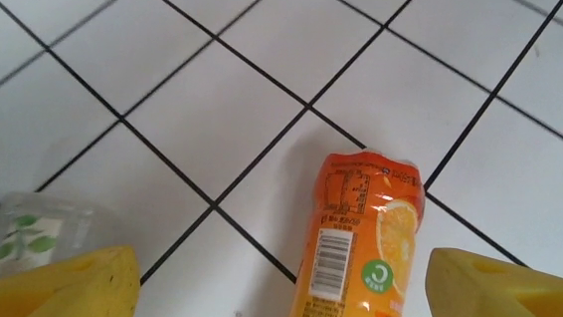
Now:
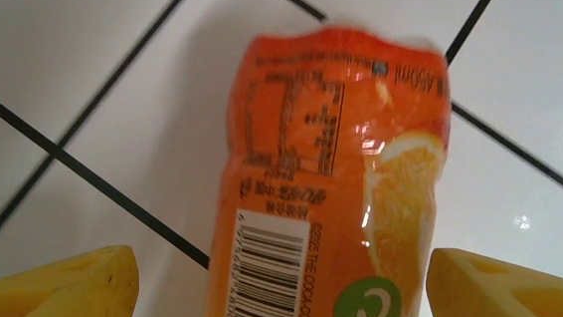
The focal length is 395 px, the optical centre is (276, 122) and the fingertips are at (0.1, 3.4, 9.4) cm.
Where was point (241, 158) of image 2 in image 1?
[322, 206]
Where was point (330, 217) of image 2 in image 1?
[362, 231]
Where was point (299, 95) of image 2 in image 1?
[350, 179]
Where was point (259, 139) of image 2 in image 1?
[331, 197]
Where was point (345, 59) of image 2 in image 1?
[371, 166]
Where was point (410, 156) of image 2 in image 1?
[398, 210]
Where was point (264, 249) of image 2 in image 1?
[331, 244]
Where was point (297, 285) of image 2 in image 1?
[346, 259]
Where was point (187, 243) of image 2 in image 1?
[282, 265]
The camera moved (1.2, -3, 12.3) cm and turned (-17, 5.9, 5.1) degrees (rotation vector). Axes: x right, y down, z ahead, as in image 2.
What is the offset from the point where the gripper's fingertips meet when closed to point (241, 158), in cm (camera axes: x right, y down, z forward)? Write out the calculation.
Same point in image 1: (322, 206)
Lens distortion: small
Without the rotation = (322, 206) rotated by (17, -5.9, -5.1) degrees = (282, 85)
Disparity in y = 85 - 158 = -73 px
Pixels from centre = 85 - 122 = -37 px
Depth = (focal length · move down - pixels from centre · move ahead) / disparity = (395 · (-3) - (-37) · 12.3) / (-73) = (-1185 - (-455.1)) / (-73) = -729.9 / (-73) = 10.0 cm
Right of the camera = (x - centre x) · depth / focal length = (241 - 276) · 10.0 / 395 = -0.9 cm
Down from the camera = (y - centre y) · depth / focal length = (158 - 122) · 10.0 / 395 = 0.9 cm
Offset = (right, down, depth) - fingertips = (-0.9, 0.9, 10.0) - (0.1, 3.4, 9.4) = (-1.0, -2.5, 0.6) cm
Would the fingertips close on that exact spot? no
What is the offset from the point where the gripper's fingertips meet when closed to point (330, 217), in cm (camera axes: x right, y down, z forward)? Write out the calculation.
Same point in image 1: (362, 231)
Lens distortion: small
Without the rotation = (362, 231) rotated by (17, -5.9, -5.1) degrees = (322, 105)
Disparity in y = 105 - 217 = -112 px
Pixels from centre = 105 - 122 = -17 px
Depth = (focal length · move down - pixels from centre · move ahead) / disparity = (395 · (-3) - (-17) · 12.3) / (-112) = (-1185 - (-209.1)) / (-112) = -975.9 / (-112) = 8.7 cm
Right of the camera = (x - centre x) · depth / focal length = (330 - 276) · 8.7 / 395 = 1.2 cm
Down from the camera = (y - centre y) · depth / focal length = (217 - 122) · 8.7 / 395 = 2.1 cm
Offset = (right, down, depth) - fingertips = (1.2, 2.1, 8.7) - (0.1, 3.4, 9.4) = (1.1, -1.3, -0.7) cm
Would the fingertips close on that exact spot? maybe
